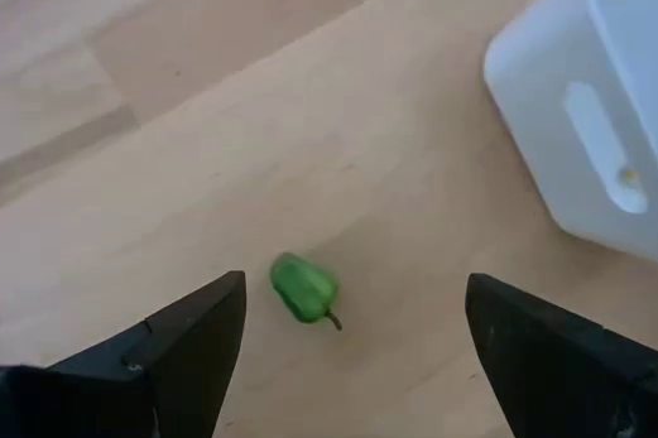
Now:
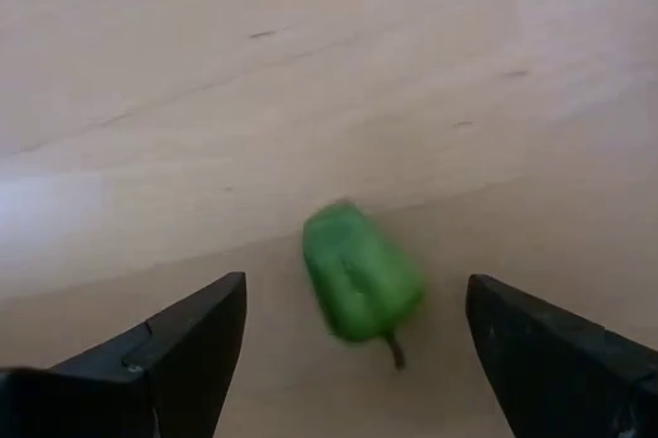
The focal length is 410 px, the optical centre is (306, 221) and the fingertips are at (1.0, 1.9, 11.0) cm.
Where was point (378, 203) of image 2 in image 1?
[303, 246]
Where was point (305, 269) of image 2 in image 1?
[276, 293]
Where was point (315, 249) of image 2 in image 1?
[280, 282]
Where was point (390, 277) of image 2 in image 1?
[321, 282]
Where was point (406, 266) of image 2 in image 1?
[327, 274]
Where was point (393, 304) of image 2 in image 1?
[326, 296]
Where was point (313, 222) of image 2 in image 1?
[274, 269]
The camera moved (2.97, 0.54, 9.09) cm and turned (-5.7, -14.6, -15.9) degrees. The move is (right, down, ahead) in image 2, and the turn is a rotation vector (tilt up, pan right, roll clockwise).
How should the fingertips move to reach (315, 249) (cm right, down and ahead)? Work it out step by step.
Match in image 1: (280, 282)
Lens distortion: small
Without the rotation = (280, 282) rotated by (5.7, 14.6, 15.9) degrees = (374, 247)
Parallax in x = 374 - 315 = 59 px
Pixels from centre = 374 - 306 = 68 px
Depth = (focal length * move right - pixels from centre * move ahead) / parallax = (410 * 2.97 - 68 * 9.09) / 59 = (1217.7 - 618.12) / 59 = 599.58 / 59 = 10.2 cm
Right of the camera = (x - centre x) * depth / focal length = (315 - 306) * 10.2 / 410 = 0.2 cm
Down from the camera = (y - centre y) * depth / focal length = (249 - 221) * 10.2 / 410 = 0.7 cm
From the fingertips = (right, down, depth) - fingertips = (0.2, 0.7, 10.2) - (1.0, 1.9, 11.0) = (-0.8, -1.2, -0.8) cm
If I closed now, would that point be between the fingertips? maybe
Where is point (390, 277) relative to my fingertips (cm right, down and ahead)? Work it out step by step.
Match in image 1: (321, 282)
Lens distortion: small
Without the rotation = (321, 282) rotated by (5.7, 14.6, 15.9) degrees = (414, 259)
Parallax in x = 414 - 390 = 24 px
Pixels from centre = 414 - 306 = 108 px
Depth = (focal length * move right - pixels from centre * move ahead) / parallax = (410 * 2.97 - 108 * 9.09) / 24 = (1217.7 - 981.72) / 24 = 235.98 / 24 = 9.8 cm
Right of the camera = (x - centre x) * depth / focal length = (390 - 306) * 9.8 / 410 = 2.0 cm
Down from the camera = (y - centre y) * depth / focal length = (277 - 221) * 9.8 / 410 = 1.3 cm
From the fingertips = (right, down, depth) - fingertips = (2.0, 1.3, 9.8) - (1.0, 1.9, 11.0) = (1.0, -0.6, -1.2) cm
If I closed now, would that point be between the fingertips? yes
